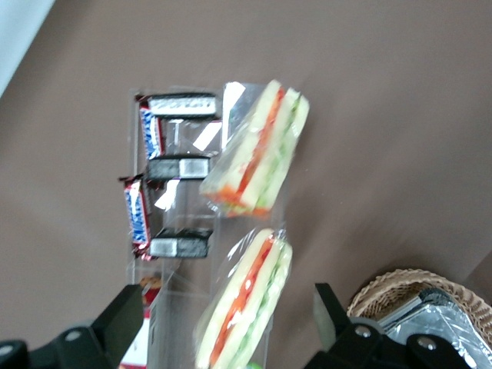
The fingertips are 0.34 meters off the table.
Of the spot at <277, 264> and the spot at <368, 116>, the spot at <368, 116> is lower.
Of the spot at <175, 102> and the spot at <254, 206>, the spot at <254, 206> is higher.
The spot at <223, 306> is 0.22 meters above the table.
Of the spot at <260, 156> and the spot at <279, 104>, the spot at <279, 104> is lower.
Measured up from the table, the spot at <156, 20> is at 0.00 meters.
